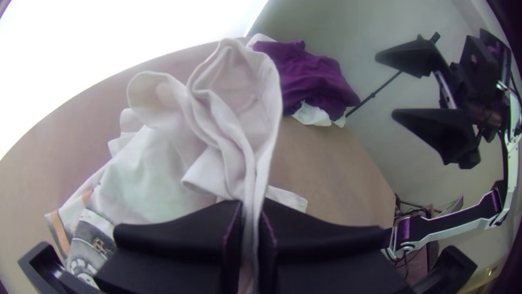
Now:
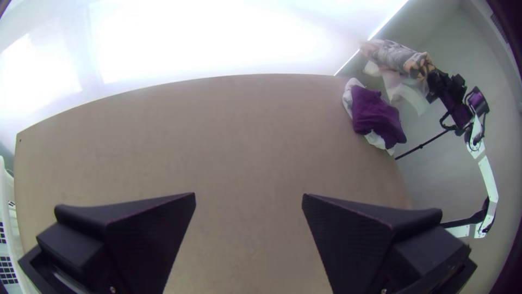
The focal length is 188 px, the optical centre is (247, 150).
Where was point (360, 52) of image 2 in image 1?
[268, 3]
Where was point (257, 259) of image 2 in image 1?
out of view
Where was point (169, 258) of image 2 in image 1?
on the gripper
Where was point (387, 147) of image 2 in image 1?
[334, 118]
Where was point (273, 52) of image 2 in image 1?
[139, 39]
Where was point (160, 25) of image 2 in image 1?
out of view
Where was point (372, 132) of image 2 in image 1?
[303, 105]
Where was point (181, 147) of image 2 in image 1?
out of view
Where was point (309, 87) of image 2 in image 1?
[174, 72]
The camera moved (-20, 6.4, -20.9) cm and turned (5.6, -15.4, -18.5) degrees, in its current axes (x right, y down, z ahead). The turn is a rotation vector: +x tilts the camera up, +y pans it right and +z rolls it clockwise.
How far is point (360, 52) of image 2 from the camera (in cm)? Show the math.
Match in image 1: (268, 3)
Lens distortion: too large to triangulate
Estimated depth: about 87.2 cm
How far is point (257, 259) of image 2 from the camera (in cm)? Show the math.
Match in image 1: out of view, so can't triangulate
Estimated depth: about 29.9 cm
